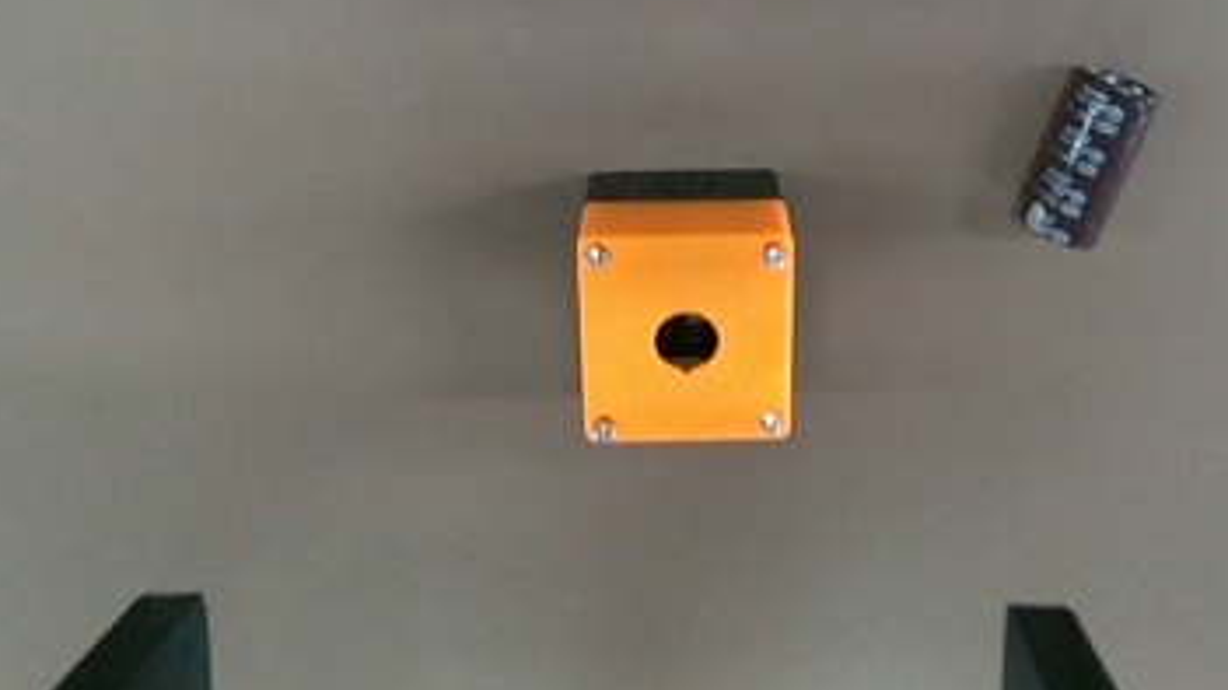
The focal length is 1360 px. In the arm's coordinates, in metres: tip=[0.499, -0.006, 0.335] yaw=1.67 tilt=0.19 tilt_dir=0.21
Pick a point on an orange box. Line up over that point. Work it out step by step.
Orange box: at (680, 246)
Where the gripper would land: (646, 26)
Gap right in the picture ≈ 0.010 m
Gap up in the picture ≈ -0.061 m
Picture right, in the arm's axes = (cos(yaw), sin(yaw)) = (cos(1.67), sin(1.67)) = (-0.099, 0.995)
Picture up, in the arm's axes = (-sin(yaw), cos(yaw)) = (-0.995, -0.099)
Move = gap right × picture right + gap up × picture up = 0.010 × (-0.099, 0.995) + (-0.061) × (-0.995, -0.099) = (0.060, 0.016) m
New position = tip + move = (0.499, -0.006) + (0.060, 0.016) = (0.559, 0.010) m
Distance to move = √(0.060² + 0.016²) = 0.062 m
Lined up to begin with (within 0.02 m)? 0.062 ≥ 0.02, so no
